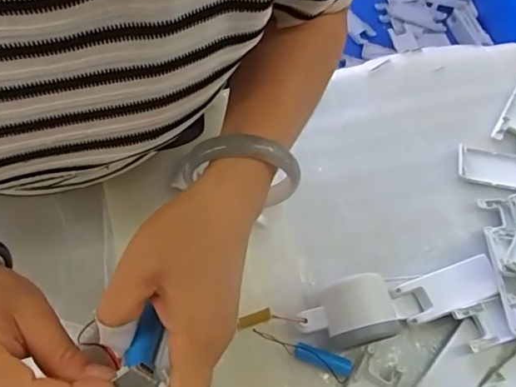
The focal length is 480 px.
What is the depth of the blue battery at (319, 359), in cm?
41.6
